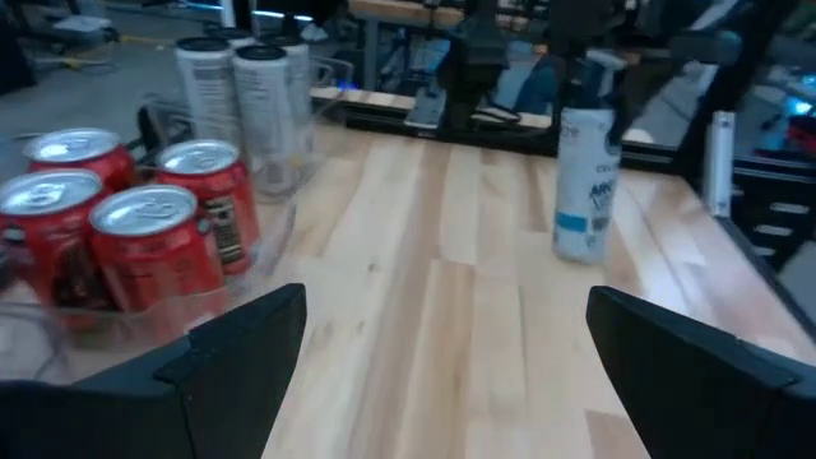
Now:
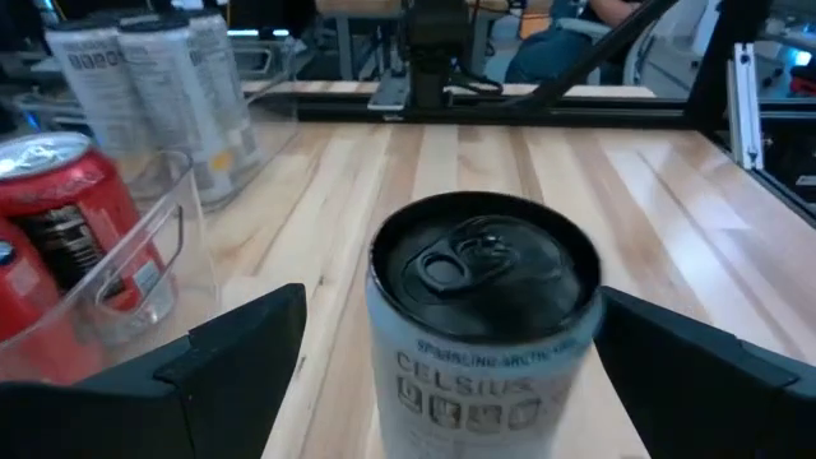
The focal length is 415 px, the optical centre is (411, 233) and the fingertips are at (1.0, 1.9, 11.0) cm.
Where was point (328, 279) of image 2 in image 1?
[377, 267]
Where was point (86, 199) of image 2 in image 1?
[235, 192]
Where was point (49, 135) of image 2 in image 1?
[200, 141]
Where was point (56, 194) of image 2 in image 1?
[219, 187]
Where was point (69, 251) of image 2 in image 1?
[218, 227]
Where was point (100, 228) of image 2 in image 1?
[238, 213]
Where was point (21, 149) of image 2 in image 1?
[189, 152]
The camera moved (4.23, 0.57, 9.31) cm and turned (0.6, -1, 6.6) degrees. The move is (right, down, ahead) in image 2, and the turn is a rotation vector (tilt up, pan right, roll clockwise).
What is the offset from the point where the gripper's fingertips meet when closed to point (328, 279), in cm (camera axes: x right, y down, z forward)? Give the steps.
In image 1: (377, 267)
Lens distortion: small
Without the rotation = (377, 267) rotated by (-0.6, 1, -6.6) degrees = (389, 275)
Disparity in x = 389 - 328 = 61 px
Pixels from centre = 389 - 411 = -22 px
Depth = (focal length * move right - pixels from centre * move ahead) / disparity = (415 * 4.23 - (-22) * 9.31) / 61 = (1755.45 - (-204.82)) / 61 = 1960.27 / 61 = 32.1 cm
Right of the camera = (x - centre x) * depth / focal length = (328 - 411) * 32.1 / 415 = -6.4 cm
Down from the camera = (y - centre y) * depth / focal length = (279 - 233) * 32.1 / 415 = 3.6 cm
From the fingertips = (right, down, depth) - fingertips = (-6.4, 3.6, 32.1) - (1.0, 1.9, 11.0) = (-7.4, 1.7, 21.1) cm
Would closing now pinch that exact spot? no
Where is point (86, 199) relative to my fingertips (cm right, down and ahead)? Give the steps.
In image 1: (235, 192)
Lens distortion: small
Without the rotation = (235, 192) rotated by (-0.6, 1, -6.6) degrees = (240, 217)
Disparity in x = 240 - 86 = 154 px
Pixels from centre = 240 - 411 = -171 px
Depth = (focal length * move right - pixels from centre * move ahead) / disparity = (415 * 4.23 - (-171) * 9.31) / 154 = (1755.45 - (-1592.01)) / 154 = 3347.46 / 154 = 21.7 cm
Right of the camera ~ -17.3 cm
Down from the camera ~ -1.8 cm
From the fingertips = (right, down, depth) - fingertips = (-17.3, -1.8, 21.7) - (1.0, 1.9, 11.0) = (-18.3, -3.7, 10.7) cm
Would closing now pinch that exact spot? no
